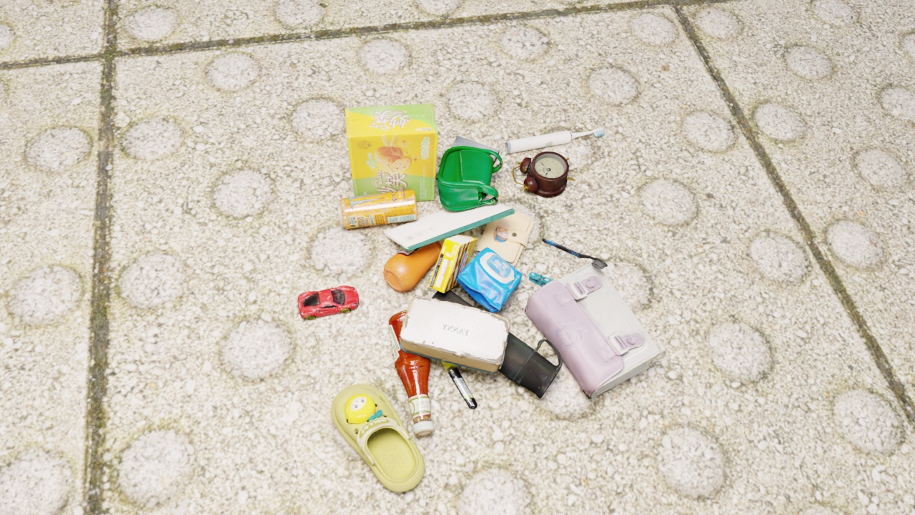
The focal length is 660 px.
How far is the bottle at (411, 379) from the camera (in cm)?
107.8
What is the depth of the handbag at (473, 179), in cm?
124.2
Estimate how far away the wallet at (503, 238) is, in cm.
124.8
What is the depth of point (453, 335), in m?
1.02
